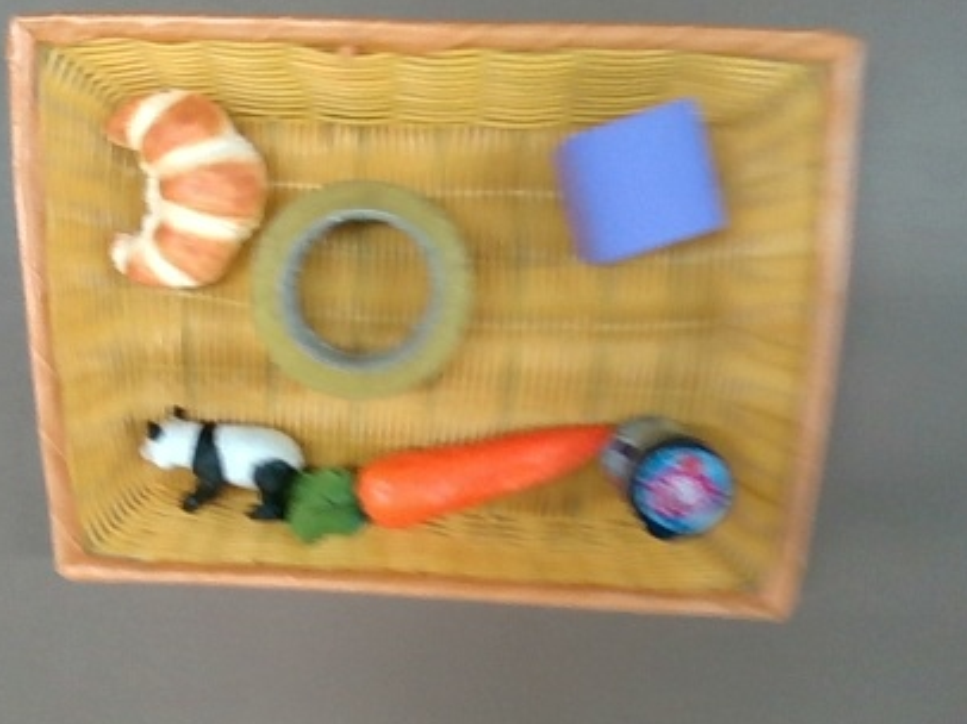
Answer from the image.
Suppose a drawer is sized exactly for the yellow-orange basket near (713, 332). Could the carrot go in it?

Yes.

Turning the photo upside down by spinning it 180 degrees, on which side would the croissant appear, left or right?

Right.

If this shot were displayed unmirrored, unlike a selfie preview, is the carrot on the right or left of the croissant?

Right.

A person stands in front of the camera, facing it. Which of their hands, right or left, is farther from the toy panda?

Left.

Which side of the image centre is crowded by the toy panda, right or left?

Left.

